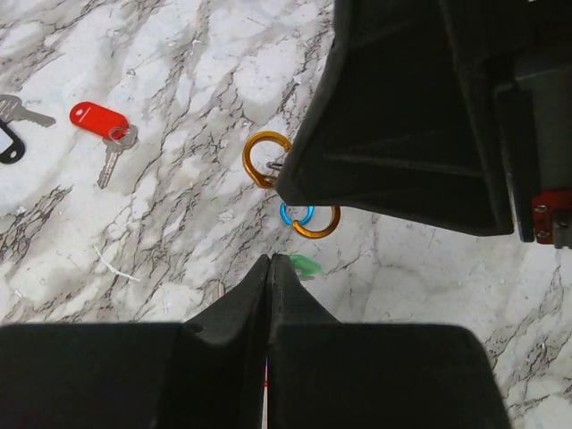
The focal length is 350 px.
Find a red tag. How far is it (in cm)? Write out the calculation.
Location: (90, 116)
Edge pixels: (94, 133), (104, 107)
Span in pixels = √((104 - 94)² + (133 - 107)²) = 28 px
Physical span ≈ 2.2 cm
Distance from the camera = focal length × physical span / span in pixels = 350 × 2.2 / 28 = 27.5 cm
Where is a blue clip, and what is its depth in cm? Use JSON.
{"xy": [287, 219], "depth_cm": 23.7}
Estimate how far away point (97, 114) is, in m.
0.264
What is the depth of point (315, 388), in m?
0.030
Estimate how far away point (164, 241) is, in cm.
24.0
